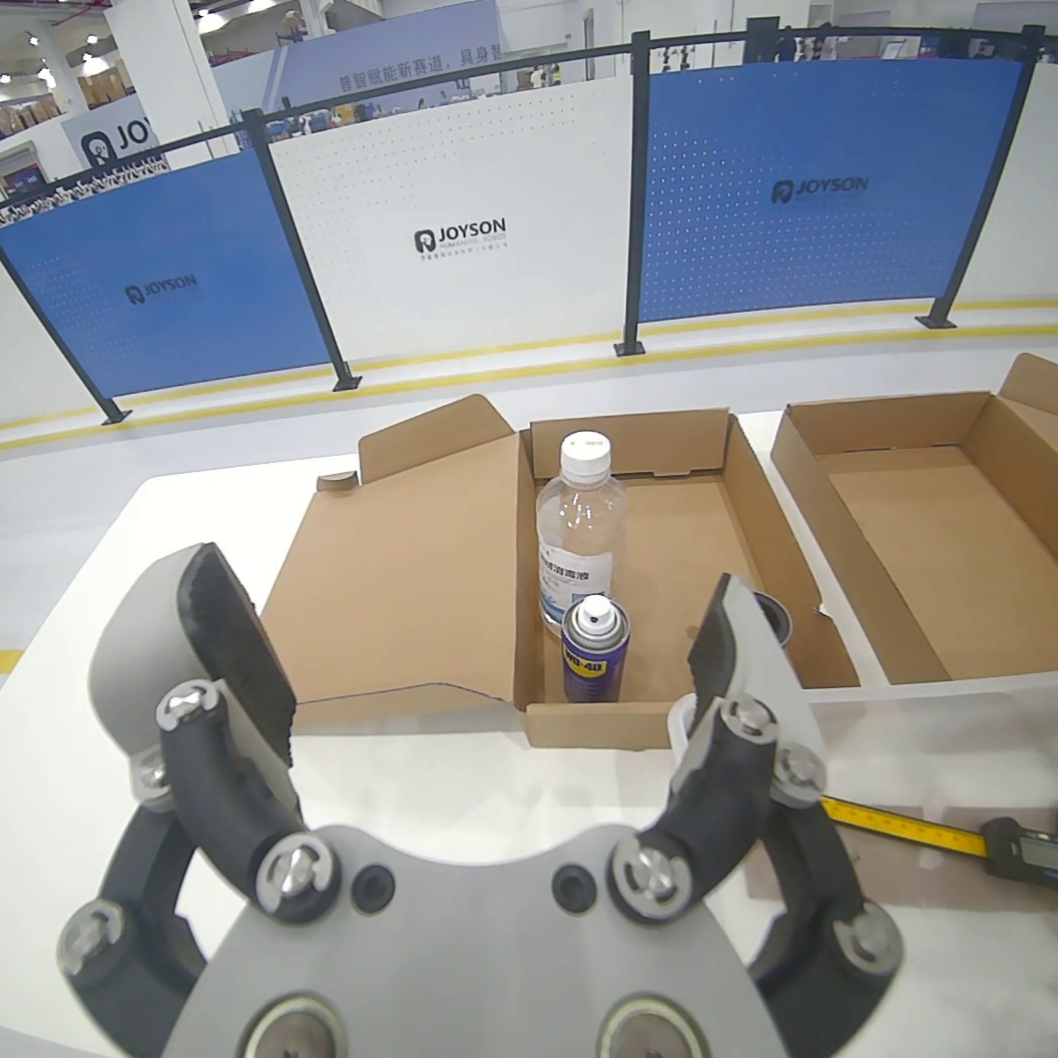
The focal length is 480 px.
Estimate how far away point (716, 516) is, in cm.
47.4
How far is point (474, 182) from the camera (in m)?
1.924
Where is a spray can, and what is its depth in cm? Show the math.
Location: (596, 626)
Edge pixels: (562, 648), (626, 648)
Apparent size = 626 - 562 = 64 px
True size ≈ 4.0 cm
Distance from the camera = focal length * true size / apparent size = 480 * 4.0 / 64 = 30.0 cm
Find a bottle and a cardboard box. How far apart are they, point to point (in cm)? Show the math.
Bottle: at (583, 505), depth ≈ 30.5 cm
Cardboard box: at (405, 604), depth ≈ 41.3 cm
Gap across the image ≈ 14.9 cm
Depth gap = 41.3 - 30.5 = 10.8 cm
Total distance = sqrt(gap across the image^2 + depth gap^2) = sqrt(14.9^2 + 10.8^2) = 18.4 cm
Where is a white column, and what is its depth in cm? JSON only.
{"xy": [173, 75], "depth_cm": 193.2}
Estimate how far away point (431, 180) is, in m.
1.922
